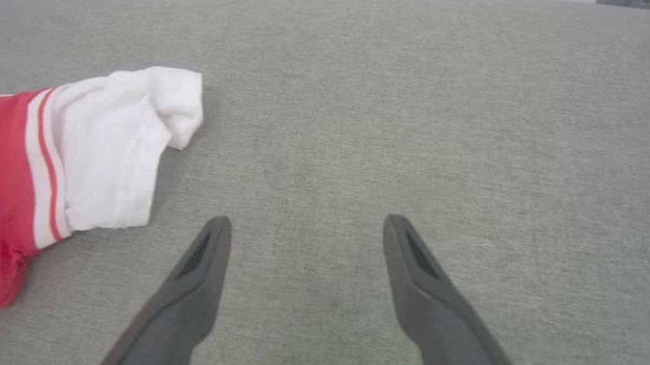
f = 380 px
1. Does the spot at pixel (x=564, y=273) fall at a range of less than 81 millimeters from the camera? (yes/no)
no
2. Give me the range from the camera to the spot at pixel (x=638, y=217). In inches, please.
8.2 inches
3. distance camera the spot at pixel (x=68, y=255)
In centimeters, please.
19.8 centimeters
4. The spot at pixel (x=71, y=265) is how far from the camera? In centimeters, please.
19.6 centimeters
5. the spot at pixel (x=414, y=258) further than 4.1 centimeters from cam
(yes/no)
yes
